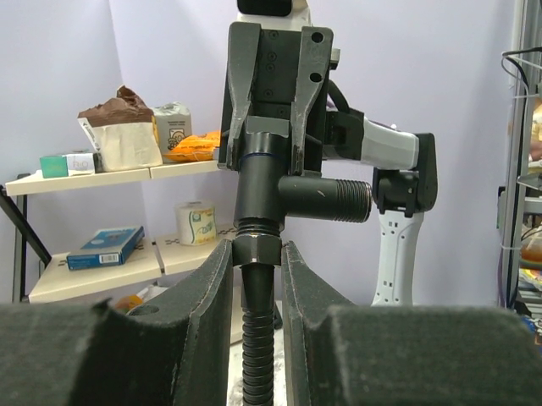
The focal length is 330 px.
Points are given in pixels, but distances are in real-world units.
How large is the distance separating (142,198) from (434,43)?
3.085 feet

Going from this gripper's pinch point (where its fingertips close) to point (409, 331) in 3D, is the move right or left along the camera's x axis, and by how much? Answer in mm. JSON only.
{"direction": "right", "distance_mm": 20}

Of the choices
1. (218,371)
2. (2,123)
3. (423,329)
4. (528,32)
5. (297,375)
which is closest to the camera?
(423,329)

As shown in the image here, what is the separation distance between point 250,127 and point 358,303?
883 mm

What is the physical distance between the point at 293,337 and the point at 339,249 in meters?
0.889

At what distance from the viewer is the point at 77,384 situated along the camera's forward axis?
33mm

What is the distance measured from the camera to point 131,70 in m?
0.989

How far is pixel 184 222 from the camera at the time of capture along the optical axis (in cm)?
80.3

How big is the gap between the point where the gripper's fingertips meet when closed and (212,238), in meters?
0.700

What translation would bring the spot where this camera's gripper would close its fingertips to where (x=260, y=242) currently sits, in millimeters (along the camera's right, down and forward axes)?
(1, -4, -11)

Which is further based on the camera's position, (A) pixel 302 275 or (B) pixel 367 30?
(B) pixel 367 30

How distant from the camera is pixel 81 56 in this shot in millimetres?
875

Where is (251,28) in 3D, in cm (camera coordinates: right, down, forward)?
(-1.4, -12.1, 22.3)

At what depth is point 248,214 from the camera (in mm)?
144

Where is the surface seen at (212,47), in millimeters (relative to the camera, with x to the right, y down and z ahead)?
(-165, -430, 890)

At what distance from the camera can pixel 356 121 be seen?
0.354m

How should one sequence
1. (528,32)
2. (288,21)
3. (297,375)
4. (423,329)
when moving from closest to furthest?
1. (423,329)
2. (297,375)
3. (288,21)
4. (528,32)

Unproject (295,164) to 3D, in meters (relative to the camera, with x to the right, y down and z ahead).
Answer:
(0.011, -0.021, 0.162)

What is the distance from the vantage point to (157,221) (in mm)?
1102

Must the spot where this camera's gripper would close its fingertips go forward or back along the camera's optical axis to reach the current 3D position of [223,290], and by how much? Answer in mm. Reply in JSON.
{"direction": "back", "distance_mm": 45}

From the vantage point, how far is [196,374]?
0.070 metres

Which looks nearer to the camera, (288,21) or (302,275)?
(302,275)

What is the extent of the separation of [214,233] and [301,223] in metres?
0.256

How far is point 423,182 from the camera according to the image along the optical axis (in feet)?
1.706

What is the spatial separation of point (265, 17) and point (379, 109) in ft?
2.057

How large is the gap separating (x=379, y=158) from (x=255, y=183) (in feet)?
1.126
